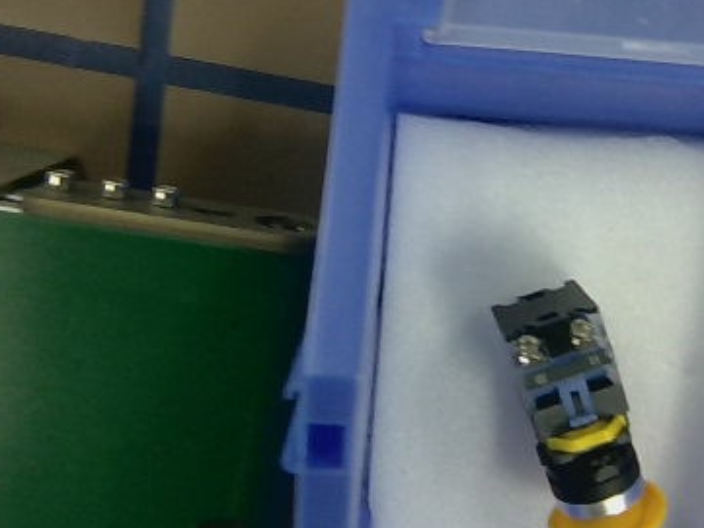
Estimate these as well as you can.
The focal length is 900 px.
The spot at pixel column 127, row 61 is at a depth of 31.1 cm.
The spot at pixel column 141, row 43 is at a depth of 30.9 cm.
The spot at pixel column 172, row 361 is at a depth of 26.1 cm.
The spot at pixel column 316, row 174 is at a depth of 31.7 cm.
